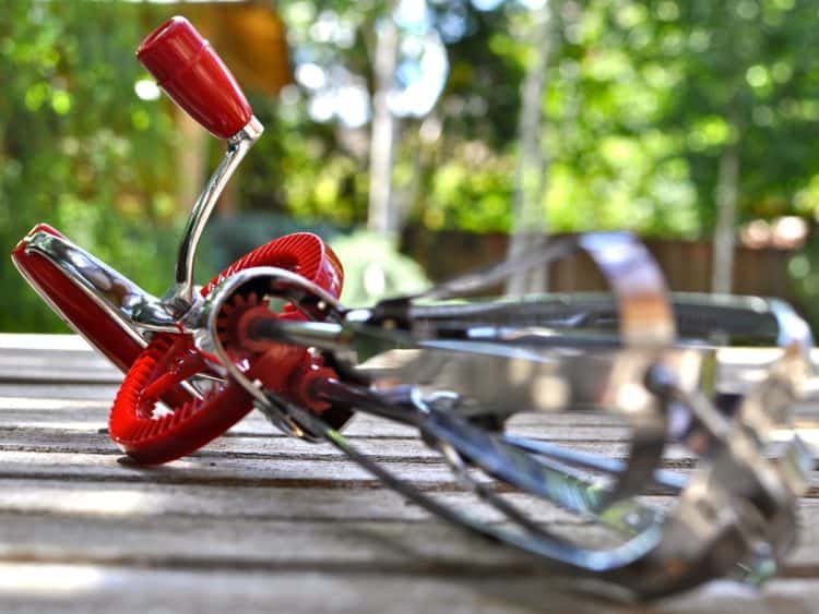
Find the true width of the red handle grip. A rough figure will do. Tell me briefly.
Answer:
Approximately 19 mm.
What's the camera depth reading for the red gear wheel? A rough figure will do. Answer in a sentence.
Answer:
Its depth is about 475 mm.
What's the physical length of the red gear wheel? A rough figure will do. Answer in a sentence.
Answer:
I'd put the red gear wheel at 85 mm.
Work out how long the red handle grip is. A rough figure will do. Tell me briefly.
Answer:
Somewhere around 40 mm.
